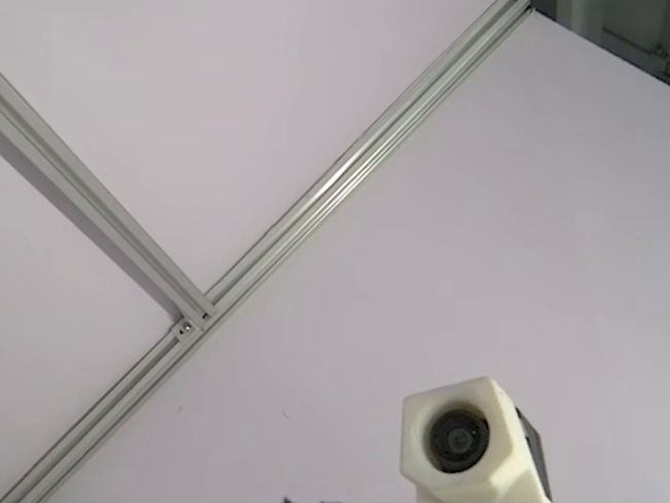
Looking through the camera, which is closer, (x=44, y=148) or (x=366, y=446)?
(x=44, y=148)

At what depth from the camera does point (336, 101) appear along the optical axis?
0.825 m

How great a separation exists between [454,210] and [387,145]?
117 millimetres

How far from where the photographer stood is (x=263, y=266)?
87.2 cm

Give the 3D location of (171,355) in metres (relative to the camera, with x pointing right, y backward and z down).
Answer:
(-0.210, -0.853, 0.123)

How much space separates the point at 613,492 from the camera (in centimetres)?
71.5

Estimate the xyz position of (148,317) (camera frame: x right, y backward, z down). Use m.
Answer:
(-0.230, -0.822, 0.075)

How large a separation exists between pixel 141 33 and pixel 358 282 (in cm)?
39.6

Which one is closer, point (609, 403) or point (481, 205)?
point (609, 403)

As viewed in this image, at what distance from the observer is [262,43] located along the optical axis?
0.689 metres

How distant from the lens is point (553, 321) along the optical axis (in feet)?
2.609

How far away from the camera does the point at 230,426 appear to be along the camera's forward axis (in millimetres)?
820

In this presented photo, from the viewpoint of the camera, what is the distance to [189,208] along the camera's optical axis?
748 millimetres

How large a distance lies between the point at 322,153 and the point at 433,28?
0.626 feet

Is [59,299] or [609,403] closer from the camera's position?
[59,299]

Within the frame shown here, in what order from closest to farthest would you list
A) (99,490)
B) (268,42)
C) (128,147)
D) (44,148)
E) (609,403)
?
(44,148), (128,147), (268,42), (609,403), (99,490)

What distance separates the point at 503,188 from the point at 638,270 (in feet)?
0.547

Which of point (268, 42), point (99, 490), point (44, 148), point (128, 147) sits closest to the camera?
point (44, 148)

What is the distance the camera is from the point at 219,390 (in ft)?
2.754

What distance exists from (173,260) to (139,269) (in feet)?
0.145

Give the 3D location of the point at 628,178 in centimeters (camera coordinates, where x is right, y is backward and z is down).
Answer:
(31.5, -84.4, -7.3)

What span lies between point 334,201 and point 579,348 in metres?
0.321

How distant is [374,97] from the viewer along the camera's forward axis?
876mm
